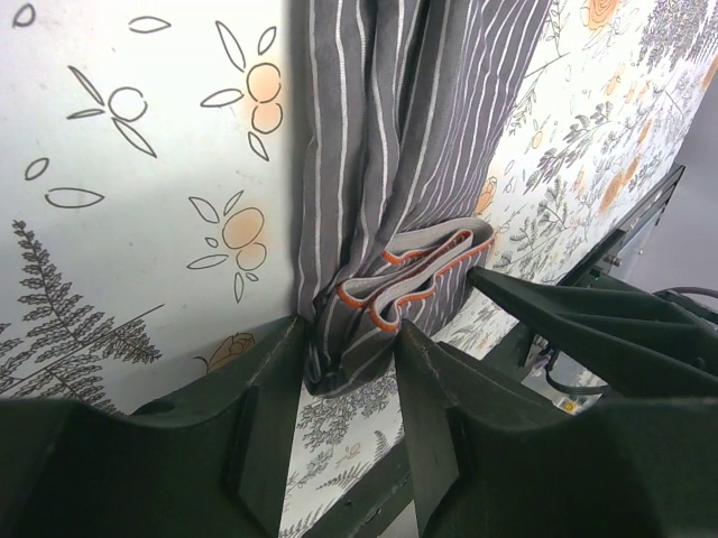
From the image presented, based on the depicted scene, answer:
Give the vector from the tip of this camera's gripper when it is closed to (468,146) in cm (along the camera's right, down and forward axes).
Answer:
(4.4, -6.4, 0.9)

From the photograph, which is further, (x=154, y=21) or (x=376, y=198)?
(x=376, y=198)

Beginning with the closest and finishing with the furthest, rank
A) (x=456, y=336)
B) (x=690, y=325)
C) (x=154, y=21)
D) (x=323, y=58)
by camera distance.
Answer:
(x=154, y=21) → (x=323, y=58) → (x=690, y=325) → (x=456, y=336)

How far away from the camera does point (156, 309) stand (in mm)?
109

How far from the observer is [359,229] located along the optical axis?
135mm

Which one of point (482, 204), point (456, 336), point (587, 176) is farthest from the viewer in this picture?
point (587, 176)

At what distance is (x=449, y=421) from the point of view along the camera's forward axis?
67 millimetres

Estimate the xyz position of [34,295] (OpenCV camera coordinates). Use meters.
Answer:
(-0.063, 0.004, 0.087)

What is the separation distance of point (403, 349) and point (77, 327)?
0.263 feet

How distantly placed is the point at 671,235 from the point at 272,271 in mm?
702

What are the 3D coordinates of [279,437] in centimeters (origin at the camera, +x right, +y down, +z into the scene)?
(-1.7, 4.0, 10.6)

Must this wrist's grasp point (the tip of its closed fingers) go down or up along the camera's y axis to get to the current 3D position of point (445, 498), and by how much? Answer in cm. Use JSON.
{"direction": "down", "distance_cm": 1.7}

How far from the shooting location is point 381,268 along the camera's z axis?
147mm

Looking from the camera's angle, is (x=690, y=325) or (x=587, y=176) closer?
(x=690, y=325)

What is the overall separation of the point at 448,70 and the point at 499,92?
0.052m

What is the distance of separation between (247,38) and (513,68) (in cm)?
10.7

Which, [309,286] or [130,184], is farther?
[309,286]

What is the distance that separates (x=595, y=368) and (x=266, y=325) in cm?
10.8

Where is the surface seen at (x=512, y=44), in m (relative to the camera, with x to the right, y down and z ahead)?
(0.057, -0.080, 0.152)

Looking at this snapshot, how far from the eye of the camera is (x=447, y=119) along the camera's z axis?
0.422 ft

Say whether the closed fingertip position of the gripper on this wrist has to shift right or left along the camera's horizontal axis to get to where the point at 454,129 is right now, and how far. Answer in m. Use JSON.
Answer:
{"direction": "right", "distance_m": 0.035}

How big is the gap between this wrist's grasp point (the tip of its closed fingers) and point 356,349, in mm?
10

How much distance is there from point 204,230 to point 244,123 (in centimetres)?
2.7

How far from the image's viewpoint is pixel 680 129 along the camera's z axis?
47.5 centimetres

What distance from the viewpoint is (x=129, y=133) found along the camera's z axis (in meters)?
0.086

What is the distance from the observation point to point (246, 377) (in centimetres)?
9.1

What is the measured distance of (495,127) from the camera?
0.551 feet
